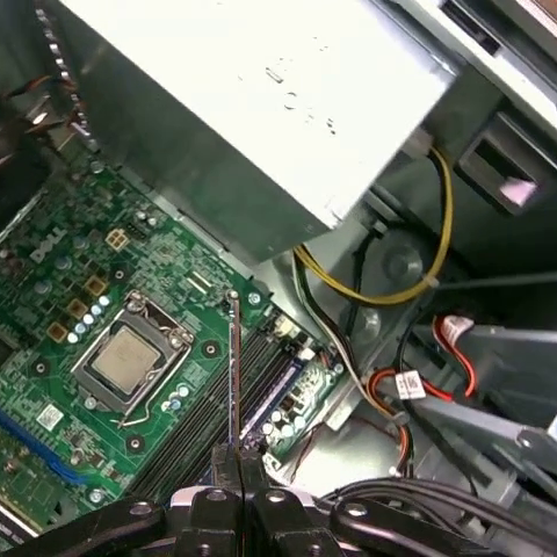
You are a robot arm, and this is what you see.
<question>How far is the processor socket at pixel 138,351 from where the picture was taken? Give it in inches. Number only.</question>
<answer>11.1</answer>
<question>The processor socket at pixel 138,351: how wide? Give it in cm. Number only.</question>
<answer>4.8</answer>
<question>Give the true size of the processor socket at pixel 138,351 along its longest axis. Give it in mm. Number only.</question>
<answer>68</answer>
